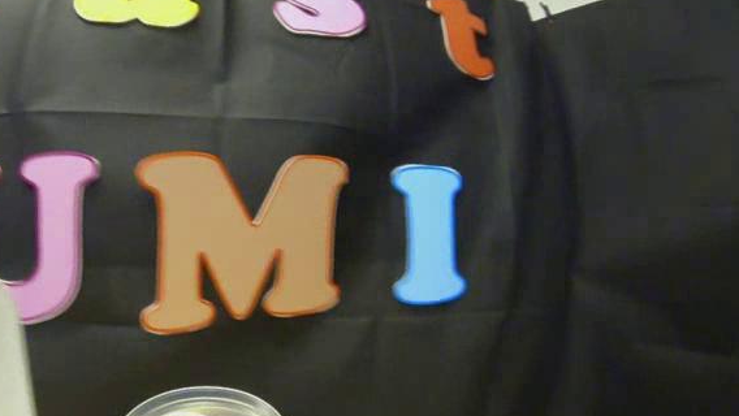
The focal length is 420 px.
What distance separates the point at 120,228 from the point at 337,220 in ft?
1.09

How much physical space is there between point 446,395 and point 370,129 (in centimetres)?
58.3

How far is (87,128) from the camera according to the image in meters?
0.48

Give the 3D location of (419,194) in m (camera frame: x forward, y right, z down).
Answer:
(0.726, 0.090, -0.028)

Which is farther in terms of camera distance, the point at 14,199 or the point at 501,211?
the point at 501,211

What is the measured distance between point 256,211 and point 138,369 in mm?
327

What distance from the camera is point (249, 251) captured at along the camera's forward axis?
575mm

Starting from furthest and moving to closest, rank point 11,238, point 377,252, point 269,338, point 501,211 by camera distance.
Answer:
1. point 501,211
2. point 377,252
3. point 269,338
4. point 11,238

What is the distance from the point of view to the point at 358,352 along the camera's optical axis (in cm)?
66.9

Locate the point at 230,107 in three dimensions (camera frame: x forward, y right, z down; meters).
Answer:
(0.596, -0.203, -0.182)

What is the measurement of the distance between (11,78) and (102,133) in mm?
203

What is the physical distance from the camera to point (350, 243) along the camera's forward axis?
66.8cm

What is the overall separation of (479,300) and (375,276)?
0.24 meters

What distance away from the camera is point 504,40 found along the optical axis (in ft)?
2.97

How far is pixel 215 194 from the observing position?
55.0 cm

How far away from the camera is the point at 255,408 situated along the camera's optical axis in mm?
114

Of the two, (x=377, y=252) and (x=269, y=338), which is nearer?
(x=269, y=338)

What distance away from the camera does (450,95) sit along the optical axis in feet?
2.61

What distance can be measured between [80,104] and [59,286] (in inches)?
12.37

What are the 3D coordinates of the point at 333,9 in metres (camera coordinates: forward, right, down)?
(0.724, -0.032, -0.436)

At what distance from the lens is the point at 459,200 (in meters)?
0.77

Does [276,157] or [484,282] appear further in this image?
[484,282]

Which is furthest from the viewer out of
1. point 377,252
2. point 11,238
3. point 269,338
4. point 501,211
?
point 501,211
